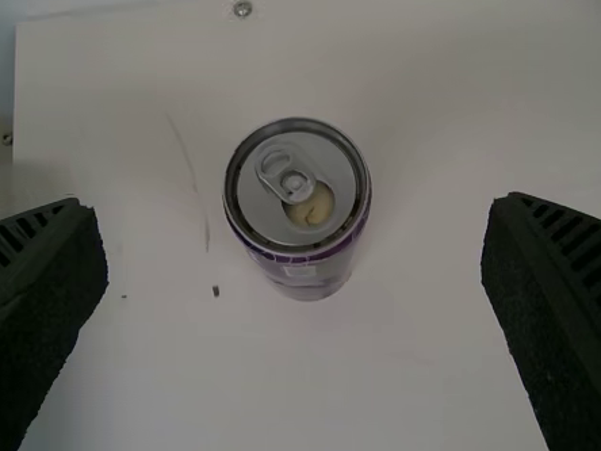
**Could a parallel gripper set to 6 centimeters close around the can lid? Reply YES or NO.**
YES

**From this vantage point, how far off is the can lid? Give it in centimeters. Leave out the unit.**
19.6

